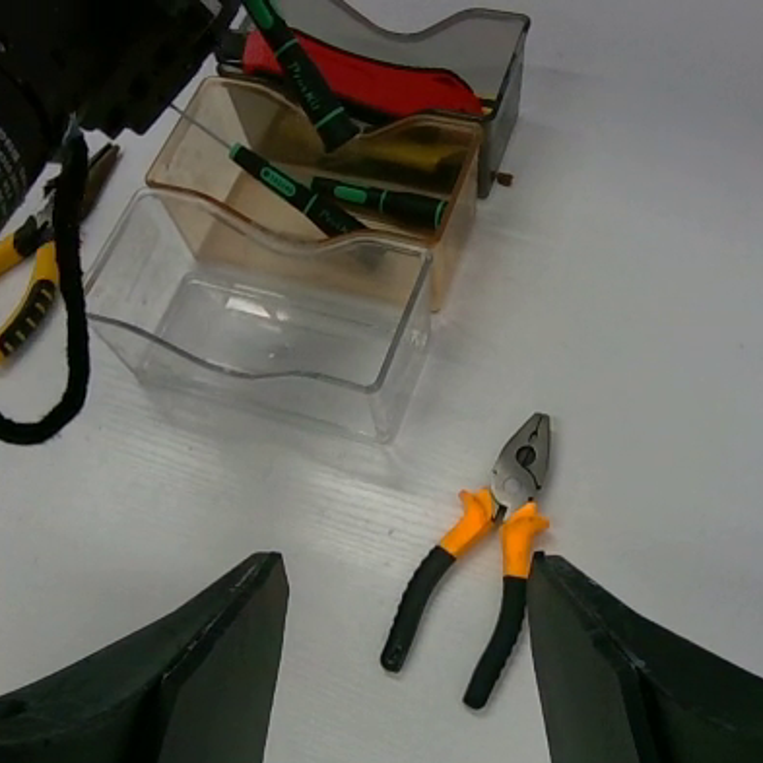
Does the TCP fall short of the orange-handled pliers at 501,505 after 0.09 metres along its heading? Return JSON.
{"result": true}
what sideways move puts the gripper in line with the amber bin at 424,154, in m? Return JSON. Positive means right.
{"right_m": 0.010}
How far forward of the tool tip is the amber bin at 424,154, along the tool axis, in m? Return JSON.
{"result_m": 0.325}
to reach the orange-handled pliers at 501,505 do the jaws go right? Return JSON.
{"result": true}
